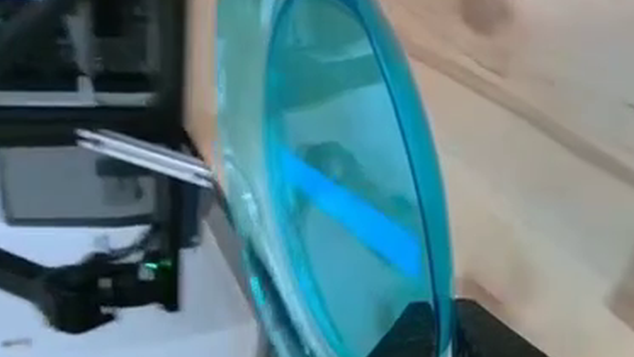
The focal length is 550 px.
Prompt: Verify: the spot at pixel x=51, y=140 has smaller depth from the camera than the spot at pixel x=597, y=337.
Response: nope

Prompt: At what distance from the camera does the spot at pixel x=415, y=356 appear? Answer in a sentence.
Response: By my estimate, the spot at pixel x=415, y=356 is 7.6 cm from the camera.

Prompt: Is the camera closer to the spot at pixel x=147, y=334 than to the spot at pixel x=39, y=223?
Response: nope

Prompt: distance from the spot at pixel x=39, y=223 to the spot at pixel x=415, y=356? Answer in a sentence.
Response: Taking depth into account, the spot at pixel x=39, y=223 and the spot at pixel x=415, y=356 are 269.8 cm apart.

Prompt: Depth comparison between the spot at pixel x=473, y=318 and the spot at pixel x=113, y=354: which is farther? Answer in a sentence.
Response: For the spot at pixel x=473, y=318 versus the spot at pixel x=113, y=354, the deeper object is the spot at pixel x=113, y=354.

Prompt: need distance the spot at pixel x=473, y=318 to the spot at pixel x=51, y=140
Answer in a sentence.
Response: A string stretched from the spot at pixel x=473, y=318 to the spot at pixel x=51, y=140 would measure 61.9 cm.

